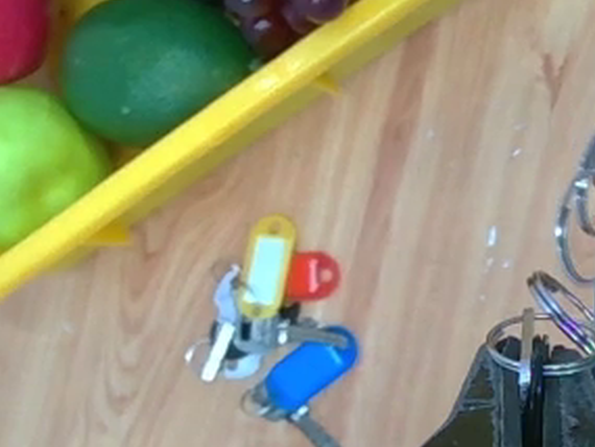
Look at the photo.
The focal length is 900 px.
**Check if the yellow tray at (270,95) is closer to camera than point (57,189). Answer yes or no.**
yes

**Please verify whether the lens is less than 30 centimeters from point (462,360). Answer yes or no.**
no

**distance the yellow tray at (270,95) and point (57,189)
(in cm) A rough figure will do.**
Somewhere around 11 centimeters.

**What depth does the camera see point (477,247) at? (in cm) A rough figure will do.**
Depth: 39 centimeters.

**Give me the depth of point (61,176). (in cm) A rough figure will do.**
Approximately 42 centimeters.

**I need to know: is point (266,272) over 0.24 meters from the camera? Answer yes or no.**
yes

